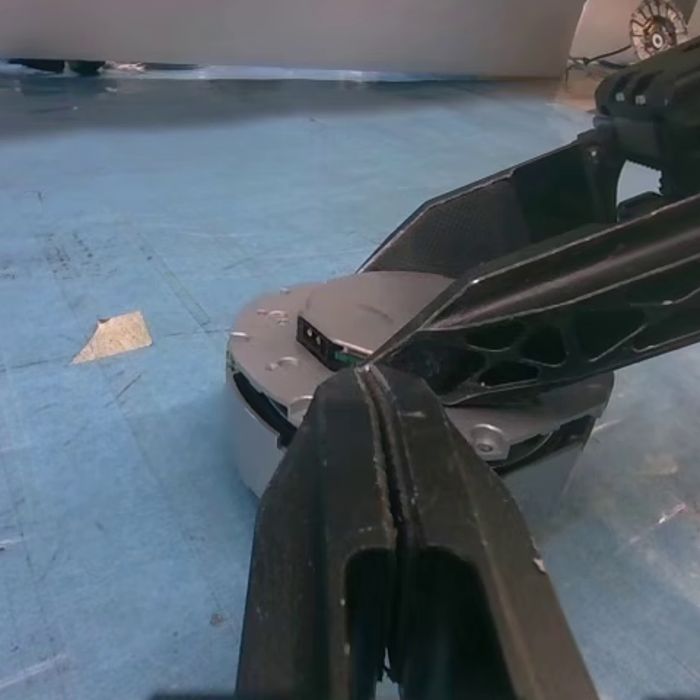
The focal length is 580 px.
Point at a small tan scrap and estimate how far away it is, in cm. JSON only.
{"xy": [115, 334], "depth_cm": 21.0}
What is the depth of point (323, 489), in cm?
6.6
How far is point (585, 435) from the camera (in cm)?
13.2
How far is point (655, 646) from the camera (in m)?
0.121
